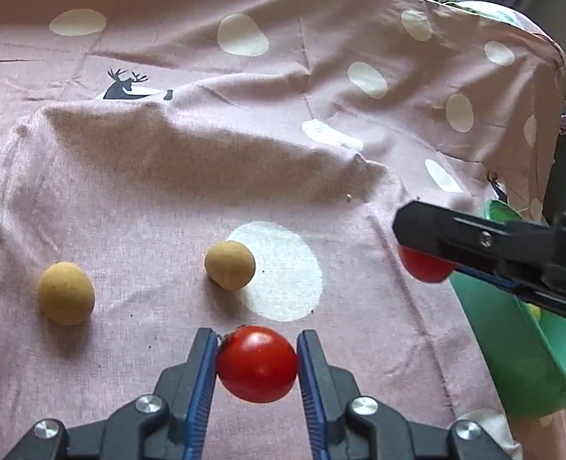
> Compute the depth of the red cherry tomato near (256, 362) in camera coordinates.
Roughly 10.2 cm
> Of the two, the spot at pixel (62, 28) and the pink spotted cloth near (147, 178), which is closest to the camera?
The pink spotted cloth near (147, 178)
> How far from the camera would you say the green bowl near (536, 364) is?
Roughly 16.4 cm
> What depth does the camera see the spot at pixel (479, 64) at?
Roughly 53.0 cm
